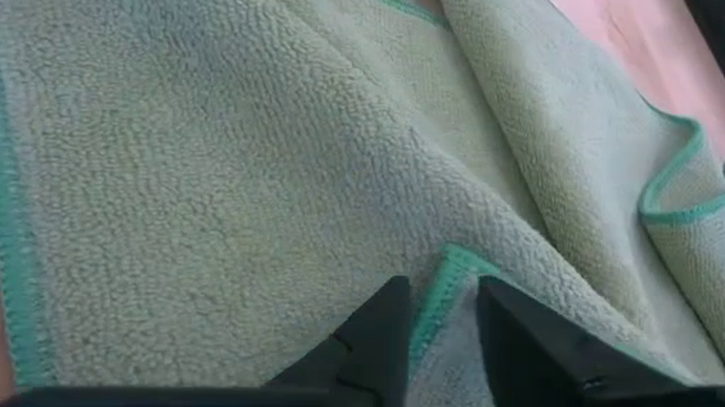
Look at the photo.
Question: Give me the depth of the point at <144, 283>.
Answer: Depth: 3.8 inches.

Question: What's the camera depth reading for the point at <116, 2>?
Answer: Roughly 4.6 inches from the viewpoint.

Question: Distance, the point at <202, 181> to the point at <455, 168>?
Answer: The distance is about 2.4 inches.

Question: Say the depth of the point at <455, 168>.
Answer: Roughly 4.7 inches.

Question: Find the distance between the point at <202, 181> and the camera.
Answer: About 4.3 inches.

